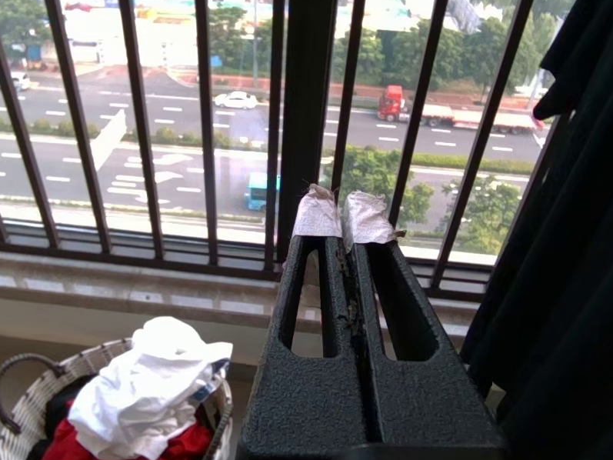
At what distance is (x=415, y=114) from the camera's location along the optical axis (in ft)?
2.885

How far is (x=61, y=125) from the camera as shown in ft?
3.340

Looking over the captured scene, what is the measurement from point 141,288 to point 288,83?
61.1 centimetres

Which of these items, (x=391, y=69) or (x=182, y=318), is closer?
(x=391, y=69)

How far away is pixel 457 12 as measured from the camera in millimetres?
769

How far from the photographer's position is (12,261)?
4.058 feet

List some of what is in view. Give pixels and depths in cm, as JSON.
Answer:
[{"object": "basket", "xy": [26, 415], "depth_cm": 88.0}]

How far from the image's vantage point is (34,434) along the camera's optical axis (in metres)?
0.884

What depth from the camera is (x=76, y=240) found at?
1.204m

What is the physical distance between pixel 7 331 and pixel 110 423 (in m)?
0.744

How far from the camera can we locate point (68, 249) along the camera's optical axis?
3.866 feet

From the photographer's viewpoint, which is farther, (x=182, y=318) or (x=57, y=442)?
(x=182, y=318)

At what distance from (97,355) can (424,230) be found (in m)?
0.725

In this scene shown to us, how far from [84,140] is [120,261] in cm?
31.8

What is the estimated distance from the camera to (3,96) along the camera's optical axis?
95.0 cm

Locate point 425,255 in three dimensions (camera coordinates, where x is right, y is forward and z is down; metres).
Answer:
(0.269, 1.153, 0.057)

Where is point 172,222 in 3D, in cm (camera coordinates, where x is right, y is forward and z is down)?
(-31.2, 116.3, -1.7)
